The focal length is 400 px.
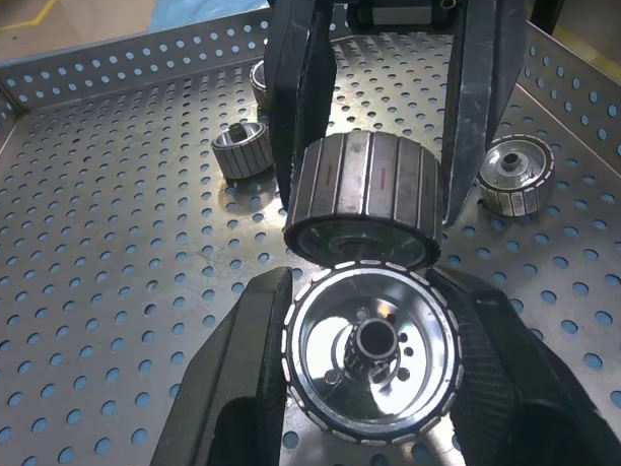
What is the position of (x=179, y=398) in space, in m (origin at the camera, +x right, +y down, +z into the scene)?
(-0.022, 0.027, 0.065)

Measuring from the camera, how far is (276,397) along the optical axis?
0.076 metres

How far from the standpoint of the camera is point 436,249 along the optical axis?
0.323 ft

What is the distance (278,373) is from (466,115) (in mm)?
79

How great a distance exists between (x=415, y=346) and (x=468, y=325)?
0.039 ft

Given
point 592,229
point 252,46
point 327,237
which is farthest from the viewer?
point 252,46

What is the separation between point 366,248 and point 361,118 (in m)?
0.188

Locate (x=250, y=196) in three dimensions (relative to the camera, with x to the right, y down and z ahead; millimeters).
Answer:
(-36, -21, 238)

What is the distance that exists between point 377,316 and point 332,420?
0.96 inches

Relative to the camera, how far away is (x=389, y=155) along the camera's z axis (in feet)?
0.322

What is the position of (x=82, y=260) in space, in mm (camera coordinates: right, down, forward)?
(-131, 16, 227)

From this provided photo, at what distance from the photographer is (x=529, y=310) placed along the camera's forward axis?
16.1 cm

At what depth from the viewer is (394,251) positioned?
0.103m

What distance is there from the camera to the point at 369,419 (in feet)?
0.253

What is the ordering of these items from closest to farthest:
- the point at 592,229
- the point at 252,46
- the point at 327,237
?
the point at 327,237 → the point at 592,229 → the point at 252,46

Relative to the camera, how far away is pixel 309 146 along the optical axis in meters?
0.106

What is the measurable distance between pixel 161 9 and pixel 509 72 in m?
0.503

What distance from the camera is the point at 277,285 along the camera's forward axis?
0.304ft

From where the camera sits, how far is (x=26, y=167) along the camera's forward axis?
11.87 inches

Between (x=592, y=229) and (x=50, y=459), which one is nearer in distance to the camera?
(x=50, y=459)

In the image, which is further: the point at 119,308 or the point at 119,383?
the point at 119,308

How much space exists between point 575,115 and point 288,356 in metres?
0.239
